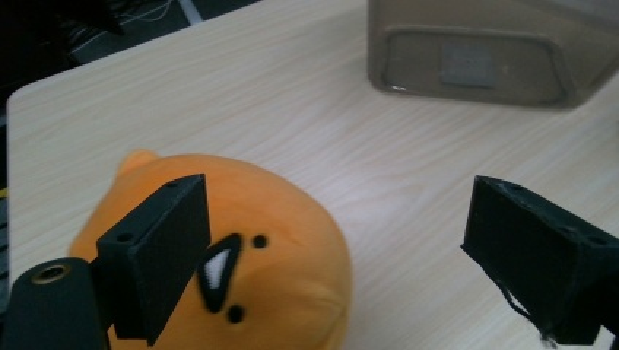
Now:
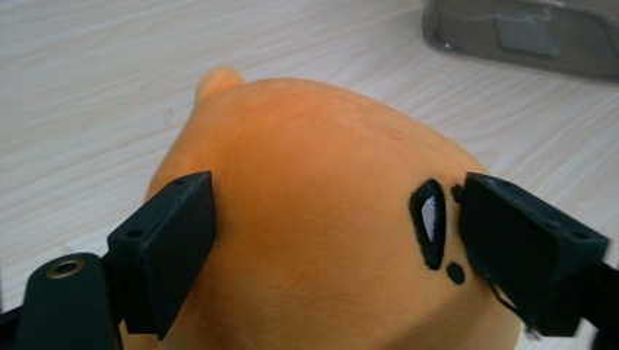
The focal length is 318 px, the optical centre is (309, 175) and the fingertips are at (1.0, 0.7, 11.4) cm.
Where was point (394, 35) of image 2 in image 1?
[345, 80]
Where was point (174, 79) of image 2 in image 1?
[151, 141]
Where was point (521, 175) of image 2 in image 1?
[444, 205]
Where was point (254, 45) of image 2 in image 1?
[220, 104]
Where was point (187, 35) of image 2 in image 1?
[166, 100]
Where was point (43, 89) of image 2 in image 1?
[53, 158]
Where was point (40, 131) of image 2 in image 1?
[47, 194]
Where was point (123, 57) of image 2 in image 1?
[115, 125]
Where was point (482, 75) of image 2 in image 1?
[421, 111]
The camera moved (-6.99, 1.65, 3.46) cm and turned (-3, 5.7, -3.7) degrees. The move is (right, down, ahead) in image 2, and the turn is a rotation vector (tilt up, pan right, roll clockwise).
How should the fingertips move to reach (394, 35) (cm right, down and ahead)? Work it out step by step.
Match in image 1: (345, 80)
Lens distortion: small
Without the rotation = (345, 80) rotated by (3, -5.7, 3.7) degrees = (320, 64)
Shift in x = 320 - 394 = -74 px
Pixels from centre = 320 - 309 = 11 px
Depth = (focal length * move right - pixels from centre * move ahead) / shift = (318 * (-6.99) - 11 * 3.46) / (-74) = (-2222.82 - 38.06) / (-74) = -2260.88 / (-74) = 30.6 cm
Right of the camera = (x - centre x) * depth / focal length = (394 - 309) * 30.6 / 318 = 8.2 cm
Down from the camera = (y - centre y) * depth / focal length = (35 - 175) * 30.6 / 318 = -13.5 cm
From the fingertips = (right, down, depth) - fingertips = (8.2, -13.5, 30.6) - (1.0, 0.7, 11.4) = (7.2, -14.2, 19.2) cm
Between the fingers? no
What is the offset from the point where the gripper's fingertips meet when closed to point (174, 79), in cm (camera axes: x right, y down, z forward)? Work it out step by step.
Match in image 1: (151, 141)
Lens distortion: small
Without the rotation = (151, 141) rotated by (3, -5.7, 3.7) degrees = (111, 110)
Shift in x = 111 - 174 = -63 px
Pixels from centre = 111 - 309 = -198 px
Depth = (focal length * move right - pixels from centre * move ahead) / shift = (318 * (-6.99) - (-198) * 3.46) / (-63) = (-2222.82 - (-685.08)) / (-63) = -1537.74 / (-63) = 24.4 cm
Right of the camera = (x - centre x) * depth / focal length = (174 - 309) * 24.4 / 318 = -10.4 cm
Down from the camera = (y - centre y) * depth / focal length = (79 - 175) * 24.4 / 318 = -7.4 cm
From the fingertips = (right, down, depth) - fingertips = (-10.4, -7.4, 24.4) - (1.0, 0.7, 11.4) = (-11.4, -8.1, 13.0) cm
Between the fingers? no
